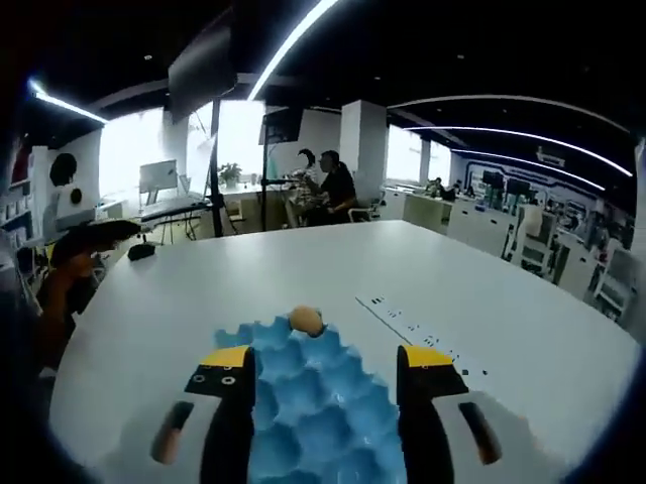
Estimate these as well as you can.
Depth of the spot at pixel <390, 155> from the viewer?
Depth: 4935mm.
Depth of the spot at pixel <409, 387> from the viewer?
Depth: 69mm.
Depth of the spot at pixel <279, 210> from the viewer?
Depth: 2287mm.
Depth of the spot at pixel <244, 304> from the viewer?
Depth: 333mm.
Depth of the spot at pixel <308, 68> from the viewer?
Depth: 2469mm.
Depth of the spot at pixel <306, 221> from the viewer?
Depth: 2376mm.
